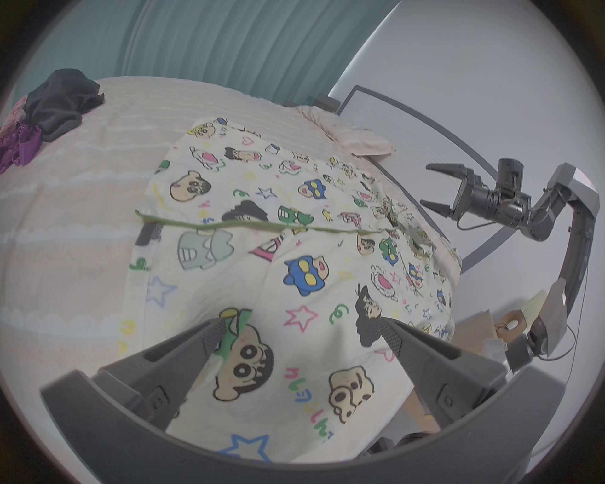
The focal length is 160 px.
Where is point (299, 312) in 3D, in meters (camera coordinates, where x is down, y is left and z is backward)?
(0.055, 0.001, -0.123)

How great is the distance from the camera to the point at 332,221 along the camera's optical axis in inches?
9.27

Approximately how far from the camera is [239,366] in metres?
0.080

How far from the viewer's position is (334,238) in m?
0.206

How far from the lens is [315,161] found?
34.5 centimetres

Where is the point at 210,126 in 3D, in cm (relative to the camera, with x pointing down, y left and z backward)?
(-20.5, 16.1, -22.9)

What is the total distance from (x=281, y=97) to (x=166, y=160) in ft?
5.194

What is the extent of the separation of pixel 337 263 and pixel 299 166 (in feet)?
0.667

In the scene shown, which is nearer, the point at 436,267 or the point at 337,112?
the point at 436,267

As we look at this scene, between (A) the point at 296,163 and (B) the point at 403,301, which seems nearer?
(B) the point at 403,301

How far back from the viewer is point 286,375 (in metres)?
0.087

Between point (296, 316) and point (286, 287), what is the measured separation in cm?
2.5

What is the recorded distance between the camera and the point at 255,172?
22.7 centimetres

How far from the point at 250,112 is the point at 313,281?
61.8cm

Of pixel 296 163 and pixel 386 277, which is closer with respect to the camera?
pixel 386 277

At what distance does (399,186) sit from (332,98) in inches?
41.76

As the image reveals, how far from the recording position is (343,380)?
0.320 feet

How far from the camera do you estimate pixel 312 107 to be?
0.925m

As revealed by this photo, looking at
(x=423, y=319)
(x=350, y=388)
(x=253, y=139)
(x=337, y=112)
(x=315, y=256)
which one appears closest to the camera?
(x=350, y=388)

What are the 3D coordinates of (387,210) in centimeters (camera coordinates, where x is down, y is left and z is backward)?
(-7.7, -21.3, -36.9)

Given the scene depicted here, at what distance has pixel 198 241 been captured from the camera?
123 mm

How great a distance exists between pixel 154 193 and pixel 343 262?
217 millimetres

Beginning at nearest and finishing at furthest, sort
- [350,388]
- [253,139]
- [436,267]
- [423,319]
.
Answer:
[350,388], [423,319], [253,139], [436,267]
